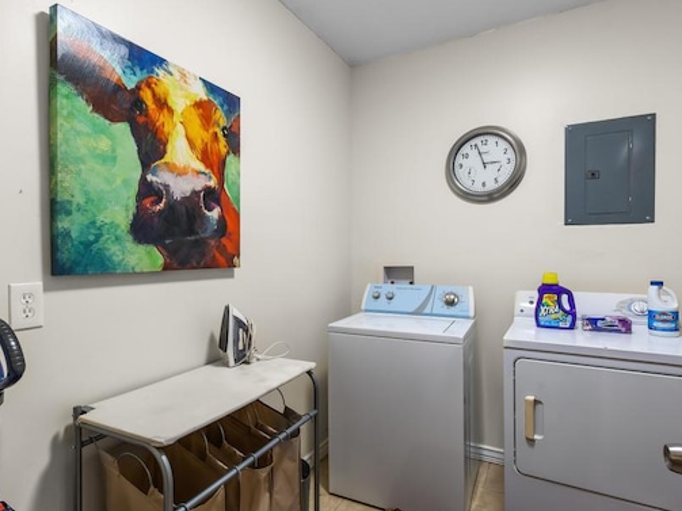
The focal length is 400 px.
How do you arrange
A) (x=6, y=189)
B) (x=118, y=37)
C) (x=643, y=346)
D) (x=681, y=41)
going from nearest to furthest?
1. (x=6, y=189)
2. (x=118, y=37)
3. (x=643, y=346)
4. (x=681, y=41)

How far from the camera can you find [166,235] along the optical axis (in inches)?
54.3

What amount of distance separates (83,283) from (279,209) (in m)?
1.07

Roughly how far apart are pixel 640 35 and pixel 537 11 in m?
0.51

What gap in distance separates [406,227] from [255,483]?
1814 millimetres

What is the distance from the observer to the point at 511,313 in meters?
2.37

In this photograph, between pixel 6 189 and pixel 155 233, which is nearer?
pixel 6 189

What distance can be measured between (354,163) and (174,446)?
2.13 metres

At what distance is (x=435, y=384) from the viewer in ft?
5.97

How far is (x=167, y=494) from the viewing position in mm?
901

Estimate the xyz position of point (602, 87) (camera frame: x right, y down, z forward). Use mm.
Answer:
(1364, -878, 2200)

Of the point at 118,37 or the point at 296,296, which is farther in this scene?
the point at 296,296

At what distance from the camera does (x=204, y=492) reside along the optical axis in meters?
1.01

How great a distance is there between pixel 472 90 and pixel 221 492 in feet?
8.00

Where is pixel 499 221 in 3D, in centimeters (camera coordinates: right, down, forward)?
(93, -20, 241)

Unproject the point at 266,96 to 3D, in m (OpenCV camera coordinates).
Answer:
(-0.37, -0.78, 1.98)

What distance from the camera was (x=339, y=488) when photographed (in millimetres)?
2038

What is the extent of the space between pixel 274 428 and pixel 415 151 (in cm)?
189

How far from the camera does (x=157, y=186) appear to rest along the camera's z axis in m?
1.34

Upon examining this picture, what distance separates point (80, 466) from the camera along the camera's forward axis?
3.50 feet

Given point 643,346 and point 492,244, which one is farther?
point 492,244

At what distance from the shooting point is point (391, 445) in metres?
1.91

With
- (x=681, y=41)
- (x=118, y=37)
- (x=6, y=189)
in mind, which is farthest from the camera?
(x=681, y=41)
